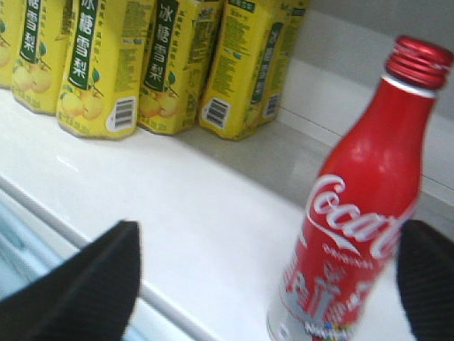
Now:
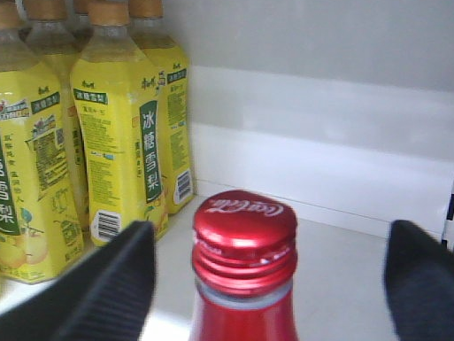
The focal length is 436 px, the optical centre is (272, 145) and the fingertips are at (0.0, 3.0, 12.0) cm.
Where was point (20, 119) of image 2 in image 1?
[196, 1]
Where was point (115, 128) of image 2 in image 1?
[251, 34]
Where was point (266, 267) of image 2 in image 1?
[434, 71]
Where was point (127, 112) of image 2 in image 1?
[265, 23]
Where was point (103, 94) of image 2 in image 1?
[253, 4]
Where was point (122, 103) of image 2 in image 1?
[264, 15]
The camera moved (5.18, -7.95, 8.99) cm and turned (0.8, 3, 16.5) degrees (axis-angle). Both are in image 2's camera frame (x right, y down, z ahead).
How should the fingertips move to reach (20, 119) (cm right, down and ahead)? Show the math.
In image 1: (196, 1)
Lens distortion: small
With the camera's turn undone = (196, 1) rotated by (-0.8, -3, -16.5) degrees = (135, 37)
Parallax in x = 135 - 20 = 115 px
Pixels from centre = 135 - 272 = -137 px
Depth = (focal length × move right - pixels from centre × move ahead) / parallax = (436 × 5.18 - (-137) × 8.99) / 115 = (2258.48 - (-1231.63)) / 115 = 3490.11 / 115 = 30.3 cm
Right of the camera = (x - centre x) × depth / focal length = (20 - 272) × 30.3 / 436 = -17.5 cm
Down from the camera = (y - centre y) × depth / focal length = (119 - 145) × 30.3 / 436 = -1.8 cm
Offset = (right, down, depth) - fingertips = (-17.5, -1.8, 30.3) - (0.0, 3.0, 12.0) = (-17.5, -4.8, 18.3) cm
Would the fingertips close on that exact spot? no
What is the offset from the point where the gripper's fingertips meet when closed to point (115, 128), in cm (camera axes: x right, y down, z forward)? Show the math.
In image 1: (251, 34)
Lens distortion: small
With the camera's turn undone = (251, 34) rotated by (-0.8, -3, -16.5) degrees = (199, 54)
Parallax in x = 199 - 115 = 84 px
Pixels from centre = 199 - 272 = -73 px
Depth = (focal length × move right - pixels from centre × move ahead) / parallax = (436 × 5.18 - (-73) × 8.99) / 84 = (2258.48 - (-656.27)) / 84 = 2914.75 / 84 = 34.7 cm
Right of the camera = (x - centre x) × depth / focal length = (115 - 272) × 34.7 / 436 = -12.5 cm
Down from the camera = (y - centre y) × depth / focal length = (128 - 145) × 34.7 / 436 = -1.4 cm
Offset = (right, down, depth) - fingertips = (-12.5, -1.4, 34.7) - (0.0, 3.0, 12.0) = (-12.5, -4.4, 22.7) cm
Would the fingertips close on that exact spot? no
